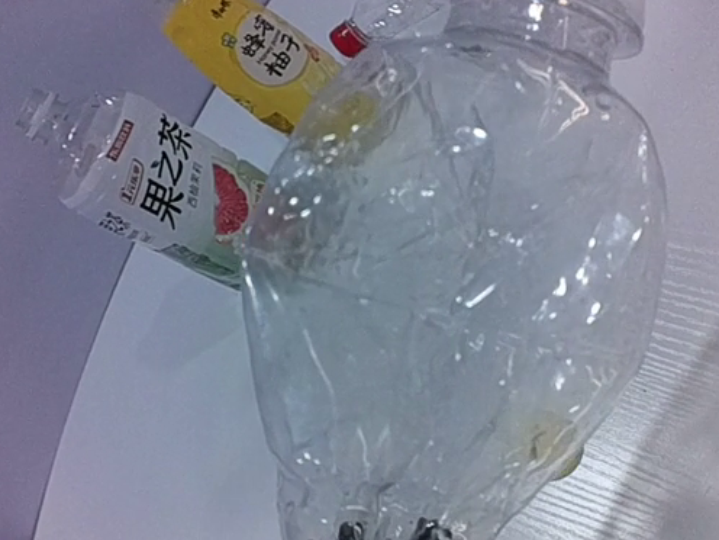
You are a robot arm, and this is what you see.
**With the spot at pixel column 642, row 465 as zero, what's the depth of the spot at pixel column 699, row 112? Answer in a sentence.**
The extra depth of the spot at pixel column 699, row 112 over the spot at pixel column 642, row 465 is 33 mm.

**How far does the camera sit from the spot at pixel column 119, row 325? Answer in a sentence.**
The spot at pixel column 119, row 325 appears at a camera distance of 561 mm.

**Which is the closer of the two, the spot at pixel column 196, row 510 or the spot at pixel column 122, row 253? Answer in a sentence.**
Depth-wise, of the spot at pixel column 196, row 510 and the spot at pixel column 122, row 253, the nearer is the spot at pixel column 196, row 510.

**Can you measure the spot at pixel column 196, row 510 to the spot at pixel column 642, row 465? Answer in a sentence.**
The estimated distance from the spot at pixel column 642, row 465 to the spot at pixel column 196, row 510 is 323 mm.

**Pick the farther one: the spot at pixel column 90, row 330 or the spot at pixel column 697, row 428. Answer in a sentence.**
Between the spot at pixel column 90, row 330 and the spot at pixel column 697, row 428, the object deeper in the scene is the spot at pixel column 90, row 330.

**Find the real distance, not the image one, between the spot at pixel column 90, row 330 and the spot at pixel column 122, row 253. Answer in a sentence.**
distance from the spot at pixel column 90, row 330 to the spot at pixel column 122, row 253 is roughly 112 mm

